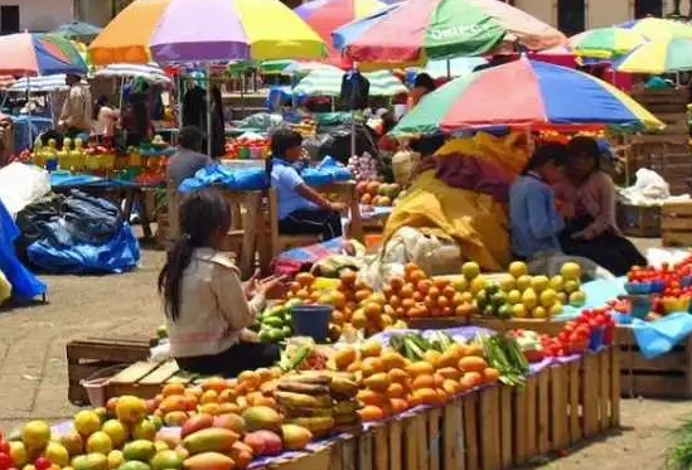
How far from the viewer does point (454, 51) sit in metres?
15.9

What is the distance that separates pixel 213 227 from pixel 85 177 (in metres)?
10.7

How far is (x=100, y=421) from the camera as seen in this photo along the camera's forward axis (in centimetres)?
642

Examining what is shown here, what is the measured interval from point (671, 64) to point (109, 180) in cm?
731

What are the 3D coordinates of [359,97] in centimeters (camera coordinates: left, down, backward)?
(-19, -190, -2501)

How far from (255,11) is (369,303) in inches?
259

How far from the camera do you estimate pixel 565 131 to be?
15680 millimetres

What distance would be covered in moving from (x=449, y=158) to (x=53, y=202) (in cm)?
498

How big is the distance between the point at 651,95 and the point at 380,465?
15.7m

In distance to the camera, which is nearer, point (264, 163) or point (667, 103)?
point (264, 163)

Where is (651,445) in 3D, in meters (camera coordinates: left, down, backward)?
(-1.41, 0.97, -8.35)

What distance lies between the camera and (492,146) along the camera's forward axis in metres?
12.7

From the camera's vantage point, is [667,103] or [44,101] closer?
[667,103]

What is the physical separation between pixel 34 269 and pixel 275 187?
9.81ft

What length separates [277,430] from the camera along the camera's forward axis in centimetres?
653

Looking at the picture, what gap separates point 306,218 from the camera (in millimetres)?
14279

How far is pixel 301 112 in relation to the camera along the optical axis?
3375 centimetres

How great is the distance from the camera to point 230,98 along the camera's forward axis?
1589 inches

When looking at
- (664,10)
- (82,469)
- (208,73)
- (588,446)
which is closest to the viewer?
(82,469)

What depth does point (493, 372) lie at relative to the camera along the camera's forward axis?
25.2ft

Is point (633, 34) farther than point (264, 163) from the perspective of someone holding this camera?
Yes

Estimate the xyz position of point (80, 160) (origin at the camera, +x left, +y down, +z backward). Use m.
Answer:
(2.75, -0.77, -18.71)

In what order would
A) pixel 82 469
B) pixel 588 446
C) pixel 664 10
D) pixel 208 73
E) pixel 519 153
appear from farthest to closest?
pixel 664 10, pixel 208 73, pixel 519 153, pixel 588 446, pixel 82 469
